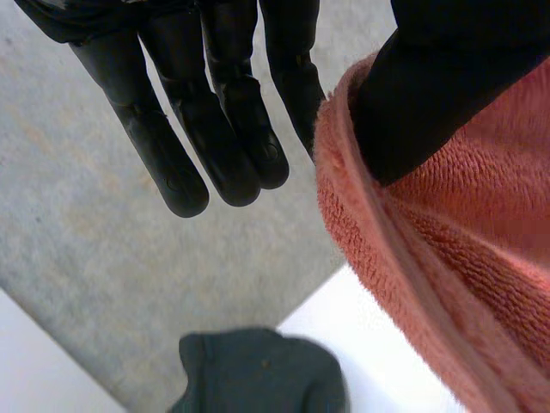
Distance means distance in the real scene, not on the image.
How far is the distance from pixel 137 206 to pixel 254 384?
1.283ft

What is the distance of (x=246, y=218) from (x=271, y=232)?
0.061 m

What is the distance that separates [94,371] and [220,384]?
0.303m

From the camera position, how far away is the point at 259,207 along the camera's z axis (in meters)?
0.711

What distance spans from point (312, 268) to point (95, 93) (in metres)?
0.557

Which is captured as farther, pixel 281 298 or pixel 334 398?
pixel 281 298

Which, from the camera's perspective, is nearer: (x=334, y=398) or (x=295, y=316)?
(x=334, y=398)

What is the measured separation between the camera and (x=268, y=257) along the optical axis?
2.352ft

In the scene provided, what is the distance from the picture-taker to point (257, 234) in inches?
27.99

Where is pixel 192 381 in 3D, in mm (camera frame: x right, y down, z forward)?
(-124, 255, 496)

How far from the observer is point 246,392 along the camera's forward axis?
1.579 feet

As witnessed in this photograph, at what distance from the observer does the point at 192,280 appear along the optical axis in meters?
0.683

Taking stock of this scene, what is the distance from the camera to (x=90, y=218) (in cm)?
63.9

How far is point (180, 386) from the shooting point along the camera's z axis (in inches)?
26.88

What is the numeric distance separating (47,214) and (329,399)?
1.905 ft

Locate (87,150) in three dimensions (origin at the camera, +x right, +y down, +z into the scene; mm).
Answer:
(-358, -112, 635)

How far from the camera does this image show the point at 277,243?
0.721 metres

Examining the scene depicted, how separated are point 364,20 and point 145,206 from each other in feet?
2.060

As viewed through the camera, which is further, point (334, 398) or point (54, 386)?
point (54, 386)

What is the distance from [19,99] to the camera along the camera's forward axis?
60.8 cm

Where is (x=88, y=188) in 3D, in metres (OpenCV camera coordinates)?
(-0.355, -0.041, 0.638)
